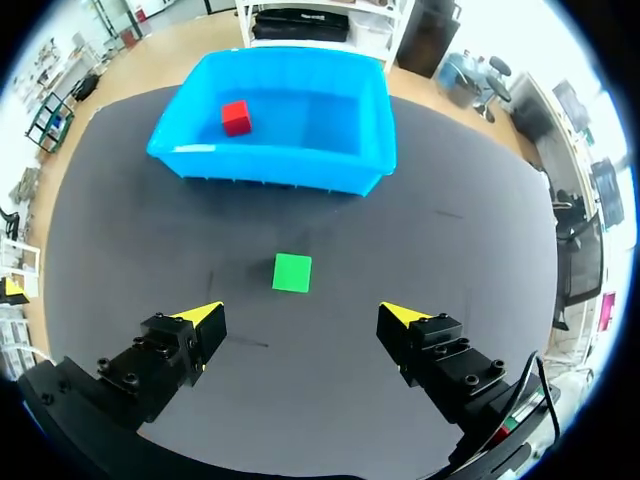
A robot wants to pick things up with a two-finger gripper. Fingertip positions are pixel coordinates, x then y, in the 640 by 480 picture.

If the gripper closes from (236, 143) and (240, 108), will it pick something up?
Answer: Yes

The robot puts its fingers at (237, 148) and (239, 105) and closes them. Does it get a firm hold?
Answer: Yes

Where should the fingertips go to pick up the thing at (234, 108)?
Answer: [[218, 129], [260, 119]]

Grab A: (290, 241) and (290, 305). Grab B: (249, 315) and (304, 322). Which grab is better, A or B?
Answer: A

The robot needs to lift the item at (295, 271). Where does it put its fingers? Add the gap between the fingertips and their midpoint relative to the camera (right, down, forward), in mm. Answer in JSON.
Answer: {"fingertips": [[265, 270], [321, 276]], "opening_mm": 52, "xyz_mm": [-14, 37, 192]}

